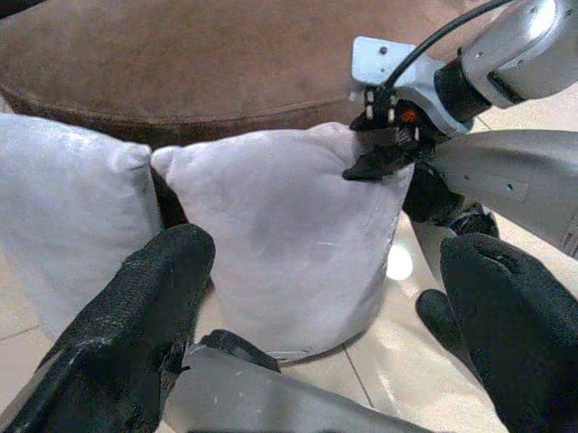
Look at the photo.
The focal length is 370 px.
Would you say the spot at (554, 87) is behind the spot at (109, 98), depth-wise, from the camera's view?
a. No
b. Yes

a.

Judging from the image, how far is the spot at (554, 87) from the spot at (19, 139)?
a. 0.466 meters
b. 1.738 meters
c. 0.900 meters
d. 3.355 meters

a.

distance camera the spot at (355, 288)
a. 0.238 meters
b. 0.452 meters
c. 1.636 meters
d. 0.860 meters

b.

Which one is farther, camera-wise: the spot at (557, 382) or the spot at (19, 139)?
a. the spot at (19, 139)
b. the spot at (557, 382)

a.

If I'm looking through this camera, how far away is the spot at (192, 207)?
a. 0.171 meters
b. 0.745 meters
c. 0.082 meters
d. 0.357 meters

d.

Tell me how far it is between the spot at (557, 382) and the spot at (355, 288).
a. 0.256 meters
b. 0.396 meters

b.

